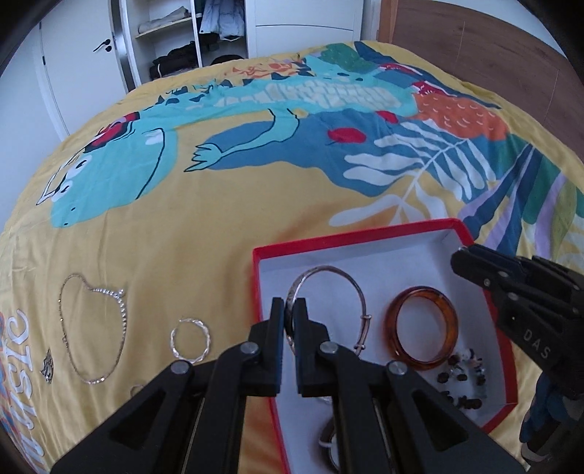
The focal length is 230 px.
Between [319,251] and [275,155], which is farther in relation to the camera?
[275,155]

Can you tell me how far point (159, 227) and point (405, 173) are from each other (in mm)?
302

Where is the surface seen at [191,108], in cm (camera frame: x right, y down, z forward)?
(-22.7, -32.0, 41.5)

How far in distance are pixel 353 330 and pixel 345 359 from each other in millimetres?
103

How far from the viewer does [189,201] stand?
0.24m

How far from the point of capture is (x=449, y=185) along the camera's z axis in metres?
0.25

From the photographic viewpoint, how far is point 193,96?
0.47 metres

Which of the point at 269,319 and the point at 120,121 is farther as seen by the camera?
the point at 120,121

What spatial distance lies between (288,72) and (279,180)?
0.56m

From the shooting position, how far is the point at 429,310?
0.17 metres

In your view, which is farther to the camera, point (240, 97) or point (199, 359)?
point (240, 97)

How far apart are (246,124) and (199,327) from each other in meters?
0.32

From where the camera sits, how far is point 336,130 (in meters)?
0.33

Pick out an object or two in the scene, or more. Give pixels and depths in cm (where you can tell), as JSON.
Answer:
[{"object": "silver bangle", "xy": [359, 292]}, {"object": "chain", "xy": [91, 328]}, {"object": "bedspread", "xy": [182, 226], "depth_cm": 21.9}, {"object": "red box", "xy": [257, 277], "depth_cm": 15.8}, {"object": "amber bangle", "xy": [447, 310]}]

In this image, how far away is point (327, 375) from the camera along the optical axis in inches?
2.68

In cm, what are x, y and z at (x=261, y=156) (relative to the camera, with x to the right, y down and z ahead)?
(-3.7, -11.9, 28.0)

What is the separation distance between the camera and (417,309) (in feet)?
0.56

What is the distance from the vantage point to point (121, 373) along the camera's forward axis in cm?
13.5
